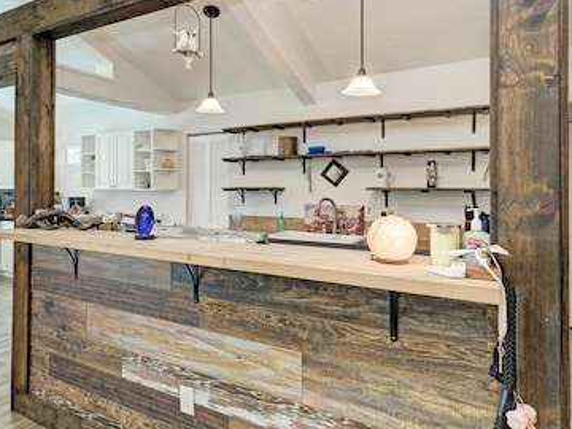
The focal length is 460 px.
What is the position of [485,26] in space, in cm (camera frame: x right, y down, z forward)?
(153, -149, 386)

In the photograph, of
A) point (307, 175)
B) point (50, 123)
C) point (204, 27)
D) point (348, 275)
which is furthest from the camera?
point (307, 175)

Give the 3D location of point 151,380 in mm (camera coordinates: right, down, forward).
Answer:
(-673, 815, 2269)

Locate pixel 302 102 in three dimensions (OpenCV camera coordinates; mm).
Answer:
(149, -1205, 4972)

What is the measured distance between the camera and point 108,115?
20.5 feet

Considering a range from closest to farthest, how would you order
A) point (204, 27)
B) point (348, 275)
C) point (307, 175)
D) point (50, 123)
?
point (348, 275) → point (50, 123) → point (204, 27) → point (307, 175)

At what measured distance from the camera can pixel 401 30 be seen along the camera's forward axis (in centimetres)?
401

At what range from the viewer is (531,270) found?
1525 millimetres

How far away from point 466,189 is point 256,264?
126 inches

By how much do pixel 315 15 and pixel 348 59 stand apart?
75 centimetres

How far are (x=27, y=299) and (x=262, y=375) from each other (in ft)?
5.38

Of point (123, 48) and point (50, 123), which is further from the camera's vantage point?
point (123, 48)

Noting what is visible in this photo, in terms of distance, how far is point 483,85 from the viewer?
14.3ft

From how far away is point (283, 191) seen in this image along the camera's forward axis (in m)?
5.24

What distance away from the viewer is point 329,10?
3782 millimetres

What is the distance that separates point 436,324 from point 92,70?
14.7 feet

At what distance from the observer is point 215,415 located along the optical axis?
2.10m

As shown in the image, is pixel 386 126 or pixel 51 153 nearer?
pixel 51 153

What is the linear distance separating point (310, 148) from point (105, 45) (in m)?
2.42

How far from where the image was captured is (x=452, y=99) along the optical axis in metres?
4.48

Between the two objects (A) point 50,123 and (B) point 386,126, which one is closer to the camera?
(A) point 50,123

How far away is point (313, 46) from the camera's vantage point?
433 cm

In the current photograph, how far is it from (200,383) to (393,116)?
325cm
